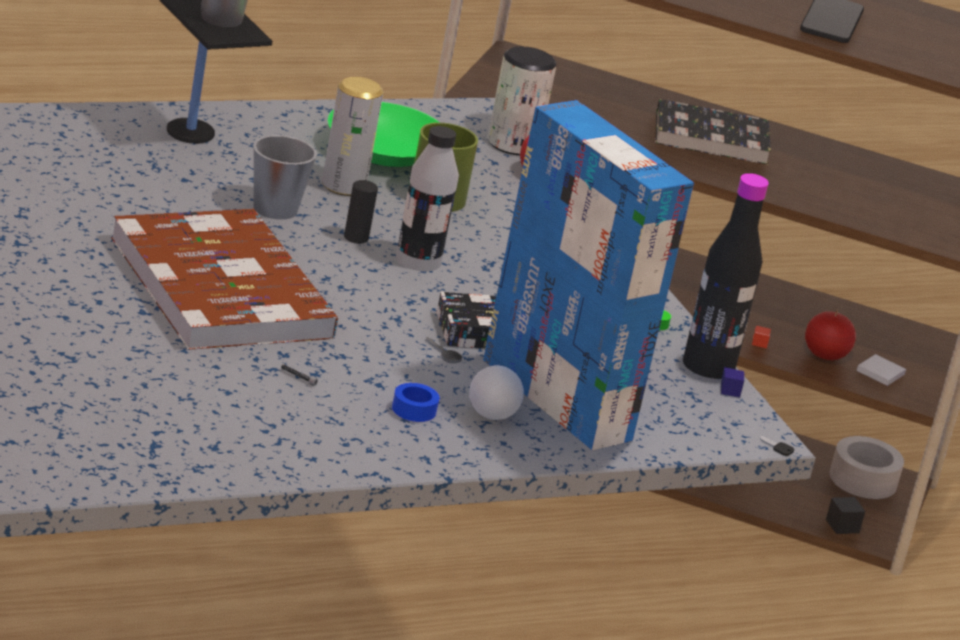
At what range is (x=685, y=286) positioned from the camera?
467.8 centimetres

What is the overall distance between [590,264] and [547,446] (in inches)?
7.75

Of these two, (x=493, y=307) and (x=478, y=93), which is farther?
(x=478, y=93)

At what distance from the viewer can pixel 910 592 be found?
14.862ft

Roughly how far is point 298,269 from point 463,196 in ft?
1.07

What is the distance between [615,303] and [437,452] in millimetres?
237

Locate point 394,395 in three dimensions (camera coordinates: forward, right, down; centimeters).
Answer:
(312.0, -8.9, 7.8)

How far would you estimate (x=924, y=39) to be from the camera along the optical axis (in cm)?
436.4

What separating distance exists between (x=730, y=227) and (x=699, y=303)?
9.7 cm

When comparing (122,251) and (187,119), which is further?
(187,119)

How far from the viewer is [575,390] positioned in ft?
10.27

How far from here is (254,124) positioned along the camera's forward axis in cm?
366.9

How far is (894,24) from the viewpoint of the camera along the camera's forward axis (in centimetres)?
439.5

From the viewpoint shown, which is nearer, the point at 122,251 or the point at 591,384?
the point at 591,384

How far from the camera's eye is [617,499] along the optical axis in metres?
4.61

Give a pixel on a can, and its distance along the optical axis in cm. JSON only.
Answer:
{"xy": [519, 96], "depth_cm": 368.4}

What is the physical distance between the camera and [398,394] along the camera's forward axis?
3117 millimetres

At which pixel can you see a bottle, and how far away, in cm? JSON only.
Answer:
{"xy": [728, 286], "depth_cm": 325.5}

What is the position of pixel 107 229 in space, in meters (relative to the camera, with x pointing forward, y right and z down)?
(3.362, -0.417, -0.101)
